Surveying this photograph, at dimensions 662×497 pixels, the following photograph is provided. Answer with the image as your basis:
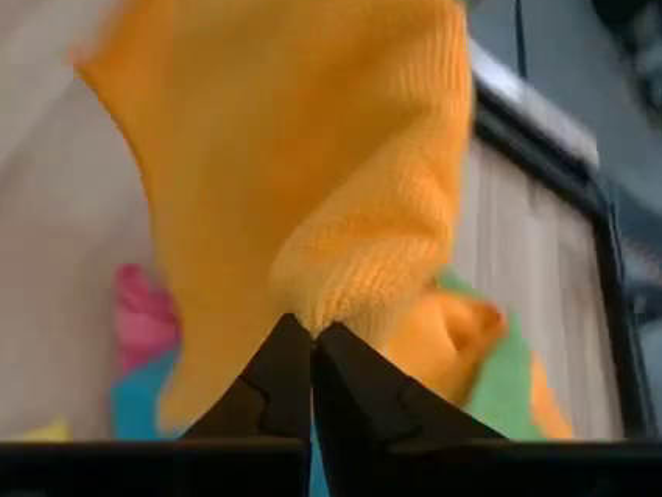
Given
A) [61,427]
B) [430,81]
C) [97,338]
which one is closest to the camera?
[430,81]

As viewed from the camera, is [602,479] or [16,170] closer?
[602,479]

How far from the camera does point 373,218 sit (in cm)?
12.2

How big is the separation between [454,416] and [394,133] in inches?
3.33

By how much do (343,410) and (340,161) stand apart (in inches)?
3.26

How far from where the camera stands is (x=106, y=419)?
228 mm

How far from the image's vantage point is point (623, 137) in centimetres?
351.8

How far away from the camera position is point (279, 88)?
151 mm

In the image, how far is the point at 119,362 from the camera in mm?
244

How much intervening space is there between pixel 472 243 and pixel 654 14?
473.6 cm

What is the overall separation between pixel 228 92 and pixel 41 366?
161 mm

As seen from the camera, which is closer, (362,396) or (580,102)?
(362,396)

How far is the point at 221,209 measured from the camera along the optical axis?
162 millimetres

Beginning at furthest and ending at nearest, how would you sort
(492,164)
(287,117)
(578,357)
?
(492,164) → (578,357) → (287,117)

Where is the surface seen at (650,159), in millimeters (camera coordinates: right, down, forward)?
(2102, -590, 3599)

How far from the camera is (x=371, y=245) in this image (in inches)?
4.55

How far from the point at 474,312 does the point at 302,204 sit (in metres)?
0.187

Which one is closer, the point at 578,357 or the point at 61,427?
the point at 61,427

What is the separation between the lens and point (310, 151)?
14.9 centimetres

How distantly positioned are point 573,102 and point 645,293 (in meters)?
3.131

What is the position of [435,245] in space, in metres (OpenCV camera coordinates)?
(0.024, -0.001, 0.121)

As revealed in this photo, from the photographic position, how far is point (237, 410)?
0.063m

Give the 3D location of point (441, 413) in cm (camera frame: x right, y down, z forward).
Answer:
(1.4, 2.1, 6.6)
